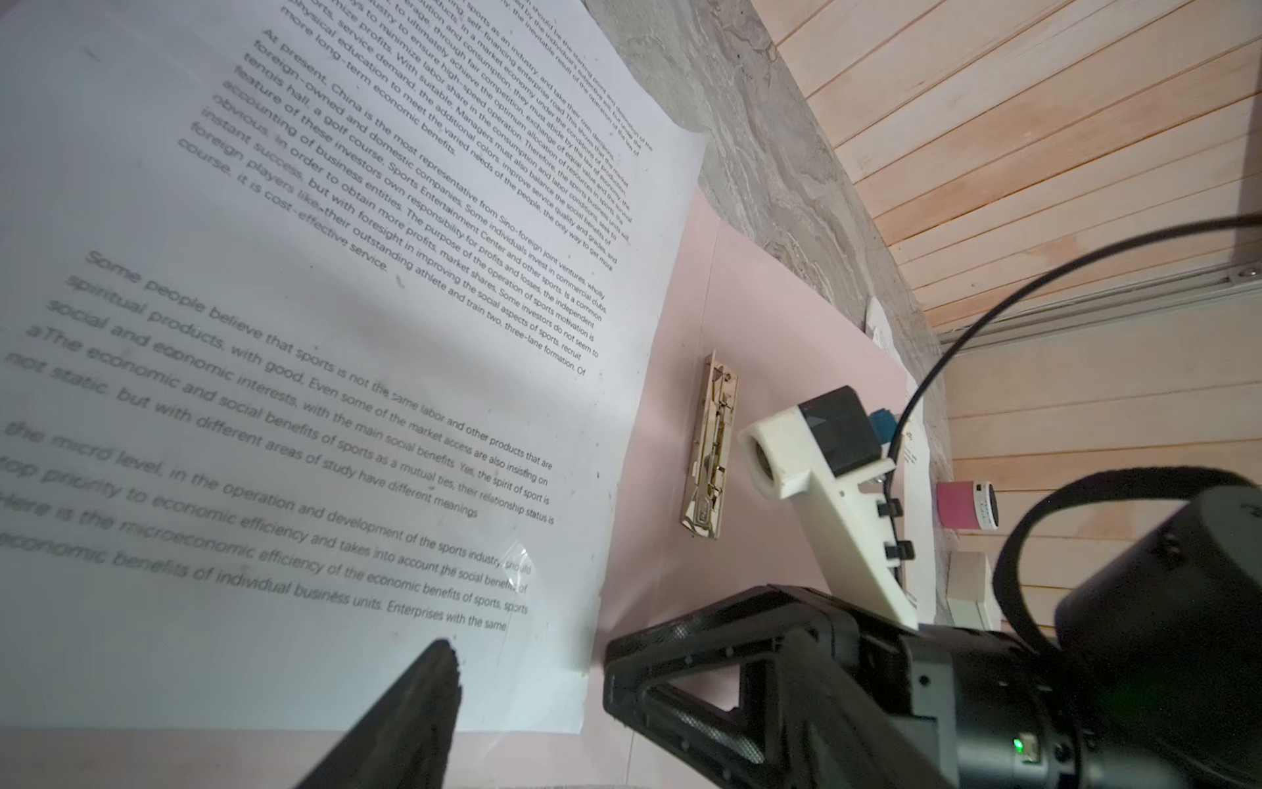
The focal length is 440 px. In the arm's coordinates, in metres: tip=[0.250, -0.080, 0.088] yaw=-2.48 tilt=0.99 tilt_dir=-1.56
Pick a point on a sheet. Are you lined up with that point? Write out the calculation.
Sheet: pixel (344, 215)
Going straight down, the gripper lands at: (459, 616)
Error right in the image ≈ -0.050 m
Error up in the image ≈ 0.118 m
Image right, in the arm's axes = (cos(yaw), sin(yaw)) = (cos(-2.48), sin(-2.48)) = (-0.789, -0.614)
Image up, in the arm's axes = (-sin(yaw), cos(yaw)) = (0.614, -0.789)
Move = error right × image right + error up × image up = -0.050 × (-0.789, -0.614) + 0.118 × (0.614, -0.789) = (0.112, -0.062) m
New position = tip + move = (0.250, -0.080) + (0.112, -0.062) = (0.362, -0.142) m
Distance to move = √(0.112² + (-0.062)²) = 0.128 m
Lined up (within 0.02 m)? 0.128 ≥ 0.02, so no
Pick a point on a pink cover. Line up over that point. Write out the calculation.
Pink cover: pixel (743, 310)
Going straight down, the gripper lands at: (459, 616)
Error right in the image ≈ 0.187 m
Error up in the image ≈ 0.166 m
Image right, in the arm's axes = (cos(yaw), sin(yaw)) = (cos(-2.48), sin(-2.48)) = (-0.789, -0.614)
Image up, in the arm's axes = (-sin(yaw), cos(yaw)) = (0.614, -0.789)
Move = error right × image right + error up × image up = 0.187 × (-0.789, -0.614) + 0.166 × (0.614, -0.789) = (-0.046, -0.246) m
New position = tip + move = (0.250, -0.080) + (-0.046, -0.246) = (0.204, -0.326) m
Distance to move = √((-0.046)² + (-0.246)²) = 0.250 m
Already lined up (within 0.02 m)? 0.250 ≥ 0.02, so no
